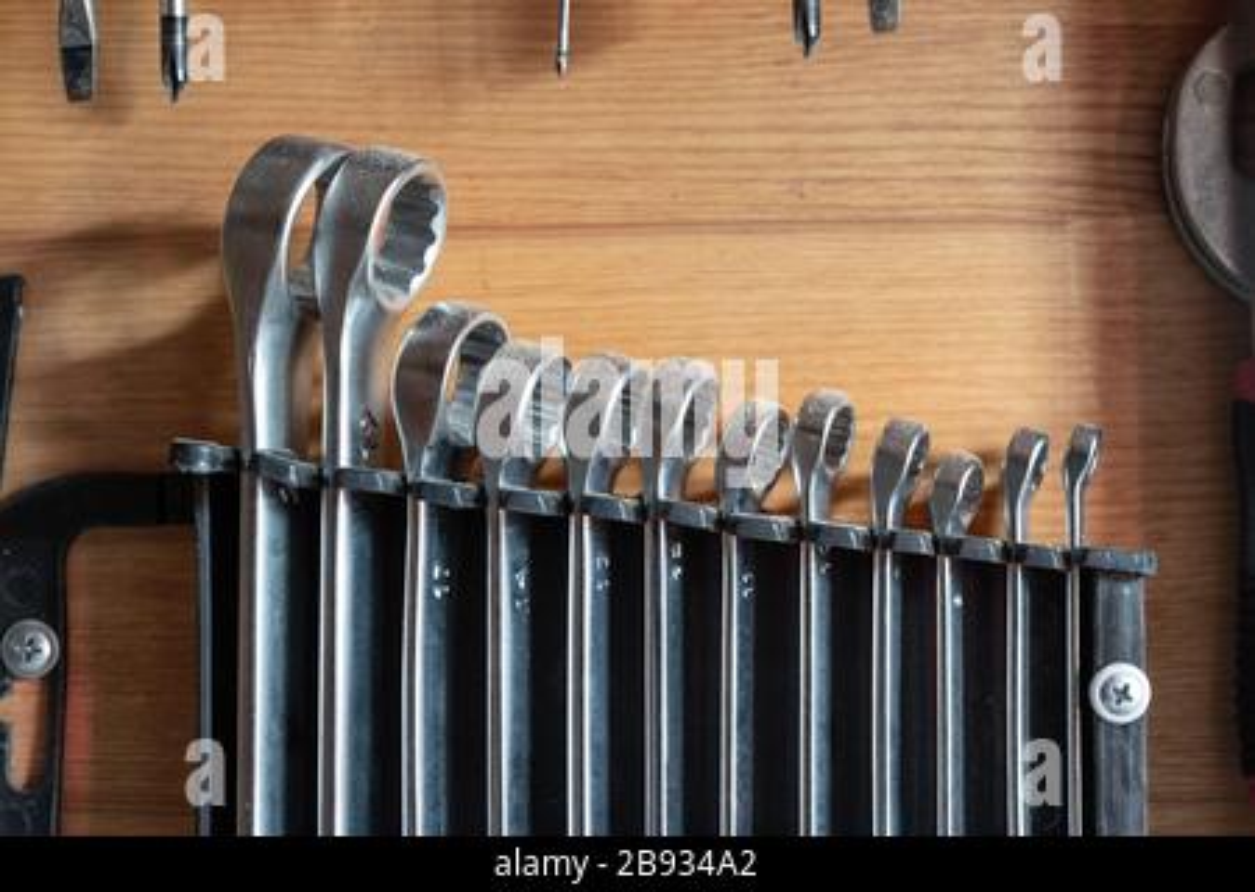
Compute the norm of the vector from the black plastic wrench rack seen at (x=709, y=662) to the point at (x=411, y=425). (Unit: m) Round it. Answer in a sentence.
The segment joining the black plastic wrench rack seen at (x=709, y=662) and the point at (x=411, y=425) has a length of 0.12 m.
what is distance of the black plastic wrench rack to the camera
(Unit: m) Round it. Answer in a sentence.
The black plastic wrench rack appears at a camera distance of 1.01 m.
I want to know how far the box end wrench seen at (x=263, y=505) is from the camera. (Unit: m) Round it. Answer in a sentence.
Along the camera's viewing axis, the box end wrench seen at (x=263, y=505) is 1.00 m out.
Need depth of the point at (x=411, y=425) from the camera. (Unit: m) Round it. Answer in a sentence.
The estimated depth of the point at (x=411, y=425) from the camera is 1.00 m.
